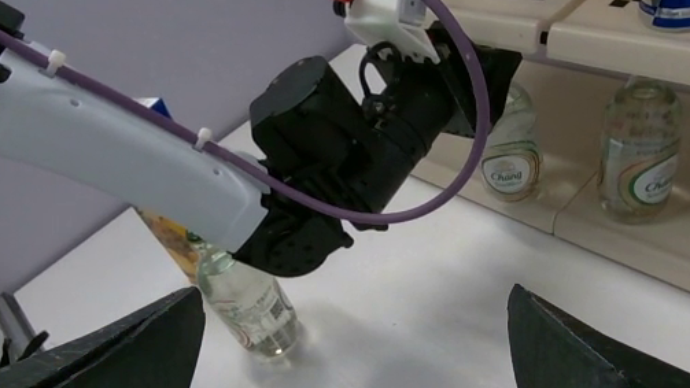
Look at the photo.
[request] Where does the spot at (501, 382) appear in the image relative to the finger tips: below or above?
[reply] Below.
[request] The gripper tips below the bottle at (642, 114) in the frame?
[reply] Yes.
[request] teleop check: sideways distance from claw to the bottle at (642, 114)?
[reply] Right: 225 millimeters.
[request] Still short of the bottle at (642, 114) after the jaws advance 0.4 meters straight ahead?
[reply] No.
